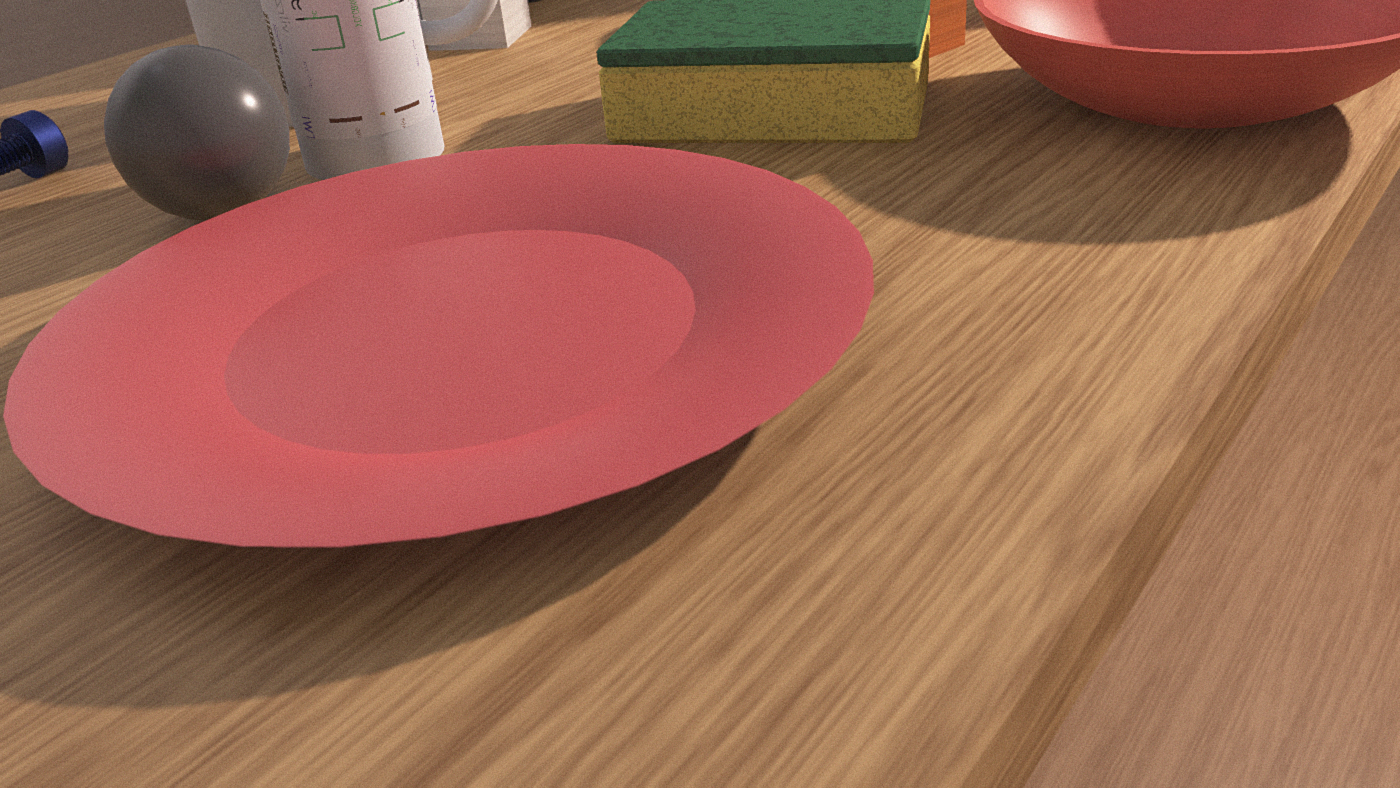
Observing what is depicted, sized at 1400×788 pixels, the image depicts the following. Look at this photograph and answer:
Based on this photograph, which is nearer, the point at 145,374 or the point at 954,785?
the point at 954,785

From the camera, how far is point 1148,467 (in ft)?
0.74

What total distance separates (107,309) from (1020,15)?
322 mm

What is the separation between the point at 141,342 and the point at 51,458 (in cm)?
5.6

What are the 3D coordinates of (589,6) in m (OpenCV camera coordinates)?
(-0.056, -0.197, 0.598)

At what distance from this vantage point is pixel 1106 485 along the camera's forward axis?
0.729 ft

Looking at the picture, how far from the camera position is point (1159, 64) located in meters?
0.34

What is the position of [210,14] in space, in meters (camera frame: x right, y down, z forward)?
(-0.186, -0.144, 0.446)

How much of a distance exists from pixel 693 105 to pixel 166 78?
0.16 m

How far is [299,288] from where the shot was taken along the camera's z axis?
319 millimetres

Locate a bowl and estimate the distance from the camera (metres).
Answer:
(1200,75), 0.337 metres

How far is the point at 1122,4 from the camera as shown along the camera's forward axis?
450mm

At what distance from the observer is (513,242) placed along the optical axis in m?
0.33

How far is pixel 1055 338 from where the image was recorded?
10.68 inches

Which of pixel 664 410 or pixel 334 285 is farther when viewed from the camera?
pixel 334 285

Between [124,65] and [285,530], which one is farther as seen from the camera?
[124,65]

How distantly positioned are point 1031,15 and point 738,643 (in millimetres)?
325

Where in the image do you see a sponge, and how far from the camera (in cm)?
(767, 72), 38.6 cm

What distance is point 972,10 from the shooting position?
20.89 inches
